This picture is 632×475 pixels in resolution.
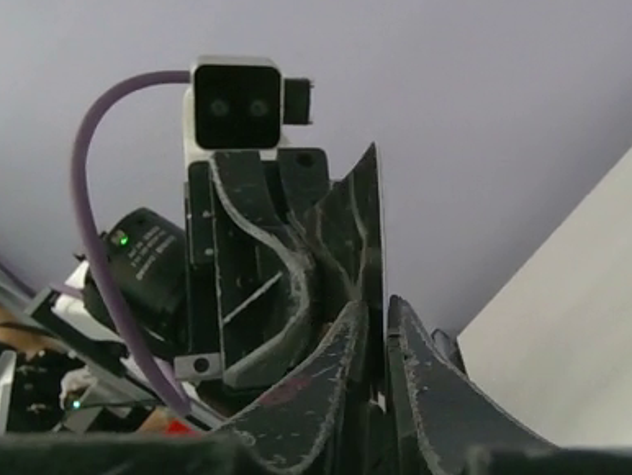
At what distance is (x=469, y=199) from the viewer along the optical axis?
2.641 ft

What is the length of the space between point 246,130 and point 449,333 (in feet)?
2.016

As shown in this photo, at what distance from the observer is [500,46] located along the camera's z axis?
0.744m

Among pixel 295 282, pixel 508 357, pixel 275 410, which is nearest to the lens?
pixel 275 410

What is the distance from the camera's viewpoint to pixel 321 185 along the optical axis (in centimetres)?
27.3

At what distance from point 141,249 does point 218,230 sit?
0.092 metres

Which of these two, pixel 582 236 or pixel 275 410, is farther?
pixel 582 236

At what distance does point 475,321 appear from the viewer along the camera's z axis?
771 mm

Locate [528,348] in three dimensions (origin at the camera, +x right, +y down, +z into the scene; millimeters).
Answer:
(216, 113, 635)

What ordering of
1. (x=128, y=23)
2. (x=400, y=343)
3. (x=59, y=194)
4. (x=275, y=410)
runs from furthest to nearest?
(x=59, y=194) → (x=128, y=23) → (x=400, y=343) → (x=275, y=410)

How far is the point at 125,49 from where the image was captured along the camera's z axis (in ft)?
2.548

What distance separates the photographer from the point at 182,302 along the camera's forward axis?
342 mm

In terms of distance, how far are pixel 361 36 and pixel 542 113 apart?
9.53 inches

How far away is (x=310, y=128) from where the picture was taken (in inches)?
31.12

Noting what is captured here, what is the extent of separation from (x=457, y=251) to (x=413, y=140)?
15.9cm

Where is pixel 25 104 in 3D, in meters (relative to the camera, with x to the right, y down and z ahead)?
(-0.342, -0.159, 0.804)

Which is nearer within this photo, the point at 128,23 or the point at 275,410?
the point at 275,410

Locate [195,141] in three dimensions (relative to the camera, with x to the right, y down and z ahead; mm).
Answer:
(-56, -45, 312)

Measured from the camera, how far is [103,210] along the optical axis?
32.65 inches

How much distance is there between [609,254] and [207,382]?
0.476 metres

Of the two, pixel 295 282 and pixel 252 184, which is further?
pixel 252 184

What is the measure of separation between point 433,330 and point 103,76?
0.521 meters

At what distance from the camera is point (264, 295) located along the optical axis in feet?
0.787
